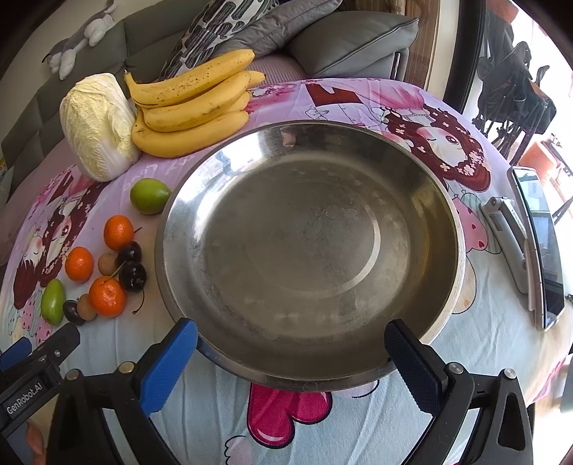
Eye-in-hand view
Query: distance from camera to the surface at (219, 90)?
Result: 249 millimeters
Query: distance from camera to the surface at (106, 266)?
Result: 167 millimeters
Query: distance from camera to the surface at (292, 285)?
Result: 159 millimeters
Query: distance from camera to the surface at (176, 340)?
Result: 80 millimeters
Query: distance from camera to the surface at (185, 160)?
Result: 264 millimeters
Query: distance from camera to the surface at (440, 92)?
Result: 591 millimeters
